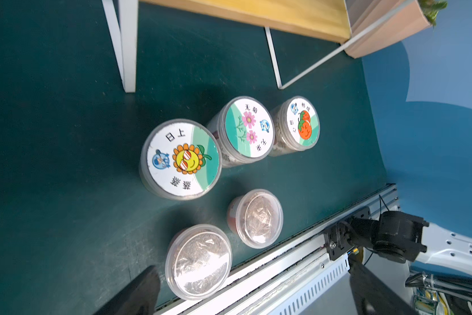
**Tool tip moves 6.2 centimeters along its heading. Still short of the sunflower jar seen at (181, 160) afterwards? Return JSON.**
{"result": true}

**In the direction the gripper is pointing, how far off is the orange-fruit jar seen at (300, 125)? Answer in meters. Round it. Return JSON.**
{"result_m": 0.24}

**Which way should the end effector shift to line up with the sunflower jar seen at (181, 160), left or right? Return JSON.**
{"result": "left"}

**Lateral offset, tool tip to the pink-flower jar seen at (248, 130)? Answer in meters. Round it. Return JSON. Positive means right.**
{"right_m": -0.01}

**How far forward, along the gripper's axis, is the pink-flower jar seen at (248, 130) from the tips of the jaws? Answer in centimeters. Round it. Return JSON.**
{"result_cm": 18}

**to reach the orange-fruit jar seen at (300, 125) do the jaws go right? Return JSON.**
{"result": true}

